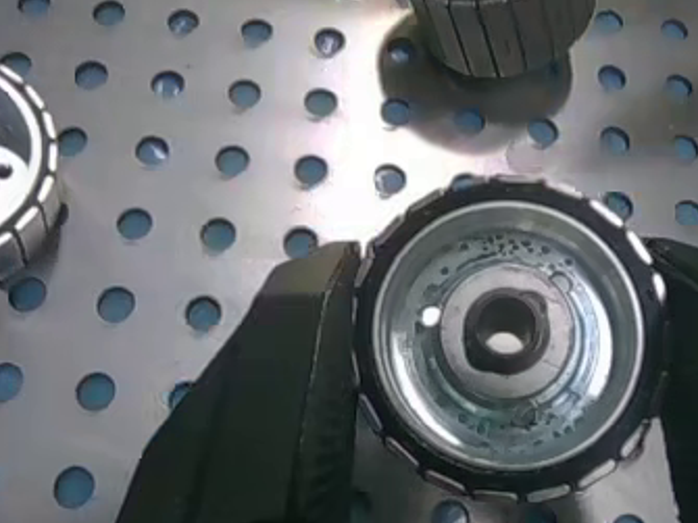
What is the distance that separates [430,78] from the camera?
16.2 cm

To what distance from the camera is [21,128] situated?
13.1 centimetres

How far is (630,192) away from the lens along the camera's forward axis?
155 mm

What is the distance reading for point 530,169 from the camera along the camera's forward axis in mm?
156

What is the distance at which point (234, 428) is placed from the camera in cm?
7.2

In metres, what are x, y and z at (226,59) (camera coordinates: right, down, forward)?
(-0.024, -0.040, 0.161)

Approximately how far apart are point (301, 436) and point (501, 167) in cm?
9.7

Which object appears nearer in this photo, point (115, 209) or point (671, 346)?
point (671, 346)

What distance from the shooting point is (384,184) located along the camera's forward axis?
154 millimetres

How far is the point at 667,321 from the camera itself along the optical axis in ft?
0.32

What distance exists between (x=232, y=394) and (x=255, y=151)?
3.37 inches

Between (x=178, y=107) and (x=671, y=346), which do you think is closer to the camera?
(x=671, y=346)

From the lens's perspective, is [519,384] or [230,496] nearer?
[230,496]

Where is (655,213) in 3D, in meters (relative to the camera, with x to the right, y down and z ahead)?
(0.059, -0.009, 0.154)

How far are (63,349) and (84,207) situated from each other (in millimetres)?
26

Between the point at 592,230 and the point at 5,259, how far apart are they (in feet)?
0.30

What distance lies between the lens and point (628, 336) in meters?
0.10

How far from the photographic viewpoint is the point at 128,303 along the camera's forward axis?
0.470 ft

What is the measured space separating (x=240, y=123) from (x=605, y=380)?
0.287 feet

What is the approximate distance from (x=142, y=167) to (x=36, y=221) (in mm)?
25

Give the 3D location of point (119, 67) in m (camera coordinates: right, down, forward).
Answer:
(-0.044, -0.038, 0.159)

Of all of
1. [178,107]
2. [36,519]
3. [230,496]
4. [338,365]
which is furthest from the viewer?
[178,107]

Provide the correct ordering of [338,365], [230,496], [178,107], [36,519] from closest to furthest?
[230,496], [338,365], [36,519], [178,107]
